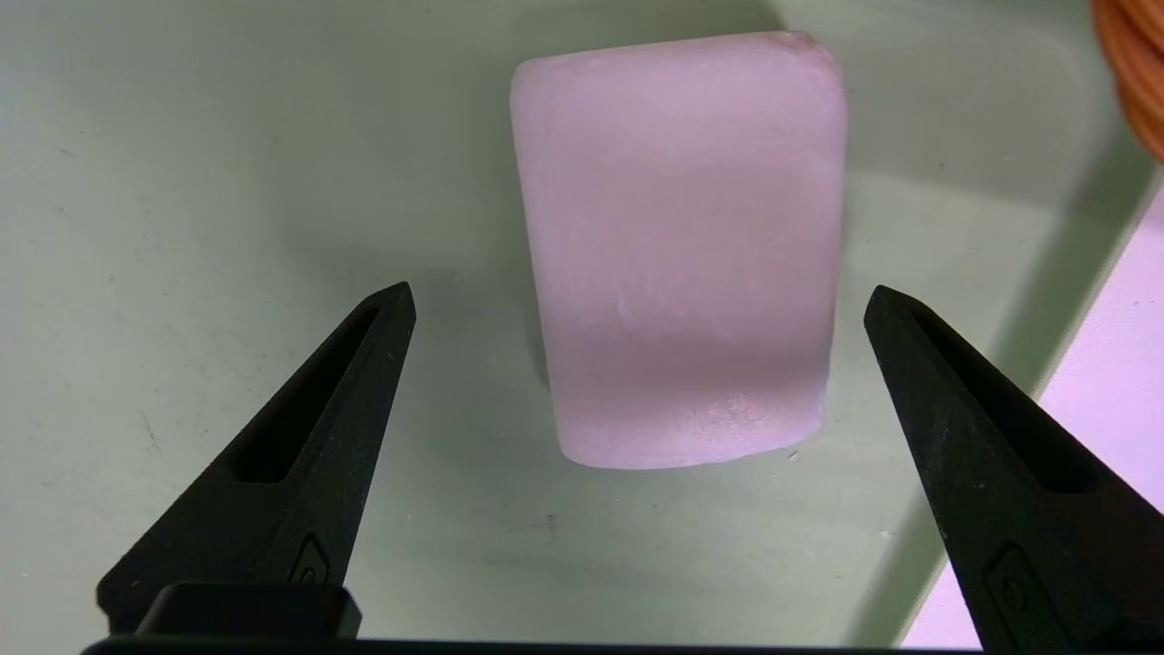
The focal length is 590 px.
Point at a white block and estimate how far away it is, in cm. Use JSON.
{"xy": [677, 246], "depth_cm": 10.9}
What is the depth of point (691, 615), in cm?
18.6
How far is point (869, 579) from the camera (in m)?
0.180
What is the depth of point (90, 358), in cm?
14.9
